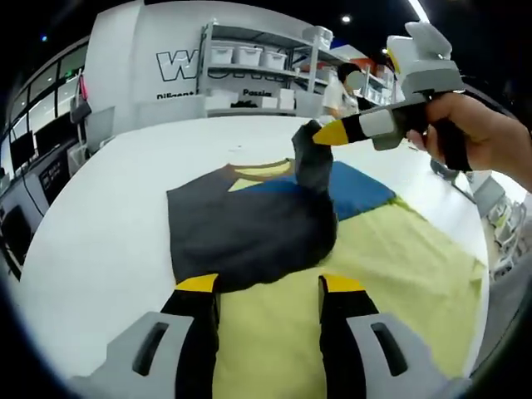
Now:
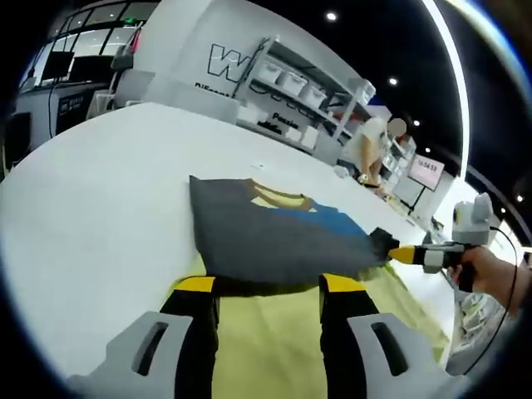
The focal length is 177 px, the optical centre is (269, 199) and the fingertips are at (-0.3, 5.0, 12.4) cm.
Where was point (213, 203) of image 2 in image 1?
[191, 207]
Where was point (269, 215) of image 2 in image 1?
[255, 194]
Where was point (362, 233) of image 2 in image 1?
[363, 176]
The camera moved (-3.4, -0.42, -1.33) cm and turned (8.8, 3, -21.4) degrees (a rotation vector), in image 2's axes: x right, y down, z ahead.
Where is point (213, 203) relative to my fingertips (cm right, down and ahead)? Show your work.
Match in image 1: (191, 207)
Lens distortion: too large to triangulate
Depth by eye ~ 19.8 cm
Right of the camera ~ -6.6 cm
Down from the camera ~ 0.5 cm
Offset = (right, down, depth) - fingertips = (-6.6, 0.5, 19.8) - (-0.3, 5.0, 12.4) = (-6.3, -4.5, 7.4) cm
Between the fingers? no
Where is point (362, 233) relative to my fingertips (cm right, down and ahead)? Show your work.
Match in image 1: (363, 176)
Lens distortion: too large to triangulate
Depth by eye ~ 30.7 cm
Right of the camera ~ 18.0 cm
Down from the camera ~ 6.7 cm
Offset = (right, down, depth) - fingertips = (18.0, 6.7, 30.7) - (-0.3, 5.0, 12.4) = (18.3, 1.7, 18.3) cm
Between the fingers? no
